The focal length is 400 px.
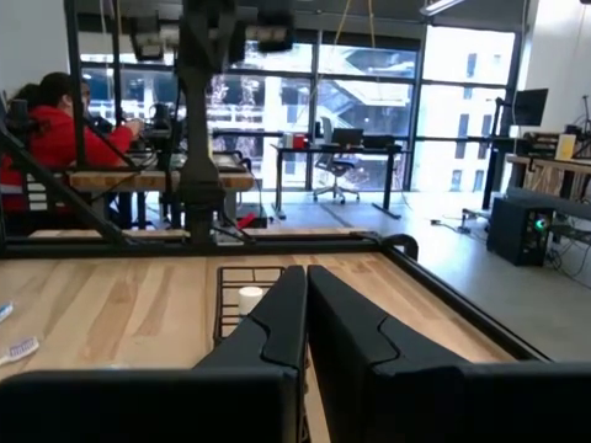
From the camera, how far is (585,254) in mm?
3101

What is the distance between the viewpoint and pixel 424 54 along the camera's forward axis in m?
4.672

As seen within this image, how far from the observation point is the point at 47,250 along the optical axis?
2.264ft

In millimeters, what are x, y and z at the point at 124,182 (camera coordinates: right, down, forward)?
(-700, -159, 1610)

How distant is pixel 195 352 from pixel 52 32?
3744mm

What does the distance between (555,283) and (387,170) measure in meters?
2.128

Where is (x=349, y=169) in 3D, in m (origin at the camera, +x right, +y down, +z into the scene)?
(0.599, -0.595, 4.599)

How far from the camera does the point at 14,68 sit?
318.2 cm

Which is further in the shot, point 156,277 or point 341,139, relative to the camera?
point 341,139

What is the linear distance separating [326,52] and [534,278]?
121.44 inches

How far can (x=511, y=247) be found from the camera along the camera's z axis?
3.169m

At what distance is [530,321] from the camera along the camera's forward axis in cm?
227.8

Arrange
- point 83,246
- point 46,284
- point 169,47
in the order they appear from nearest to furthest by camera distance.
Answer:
point 169,47, point 46,284, point 83,246

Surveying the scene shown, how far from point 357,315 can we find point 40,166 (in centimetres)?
73.2

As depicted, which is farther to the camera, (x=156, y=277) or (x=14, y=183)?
(x=14, y=183)

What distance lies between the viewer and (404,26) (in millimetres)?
4569

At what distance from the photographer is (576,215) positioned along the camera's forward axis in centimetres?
295.1
